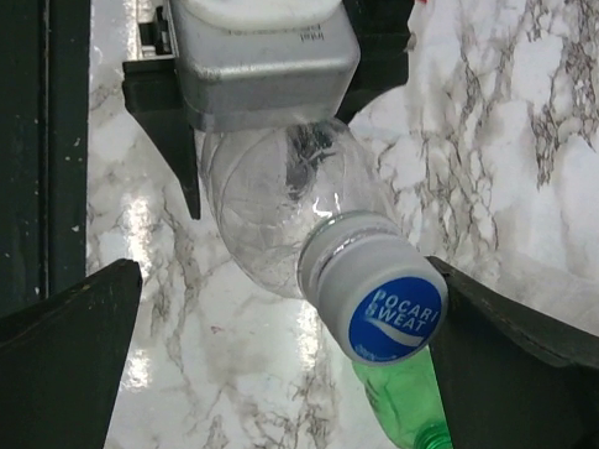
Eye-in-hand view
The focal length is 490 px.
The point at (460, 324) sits 11.1 cm from the camera.
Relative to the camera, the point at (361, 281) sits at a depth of 11.1 cm.
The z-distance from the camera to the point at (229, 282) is 40.8 cm.
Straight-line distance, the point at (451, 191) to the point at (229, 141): 28.6 cm.
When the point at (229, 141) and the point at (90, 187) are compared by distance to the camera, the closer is the point at (229, 141).
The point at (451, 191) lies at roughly 40.9 cm from the camera.
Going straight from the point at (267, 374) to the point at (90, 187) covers 21.6 cm.
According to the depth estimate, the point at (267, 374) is 42.6 cm from the camera.
